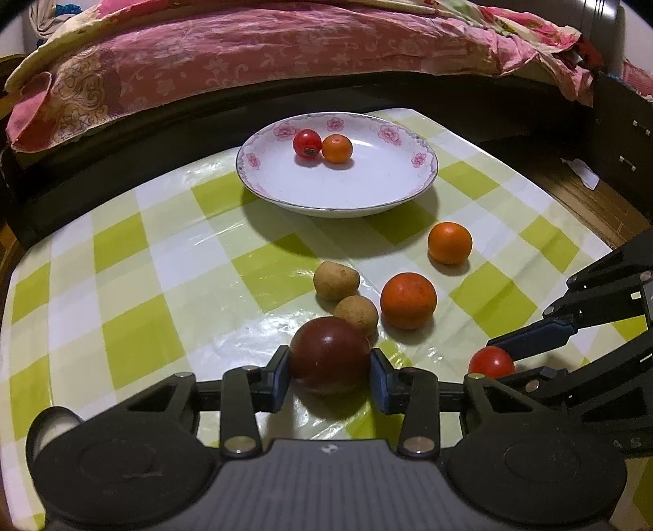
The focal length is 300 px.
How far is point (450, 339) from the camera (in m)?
0.18
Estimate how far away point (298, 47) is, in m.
0.28
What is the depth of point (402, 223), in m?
0.25
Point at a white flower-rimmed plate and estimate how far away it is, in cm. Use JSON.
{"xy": [393, 164], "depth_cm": 28.5}
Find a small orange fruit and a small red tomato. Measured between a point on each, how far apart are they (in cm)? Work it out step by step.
Small orange fruit: at (409, 299), depth ~ 16.8 cm
Small red tomato: at (493, 362), depth ~ 14.1 cm
Difference in the image plane ~ 5.4 cm
Depth difference = 16.8 - 14.1 = 2.7 cm
Total distance = sqrt(difference in the image plane**2 + depth difference**2) = sqrt(5.4**2 + 2.7**2) = 6.0 cm
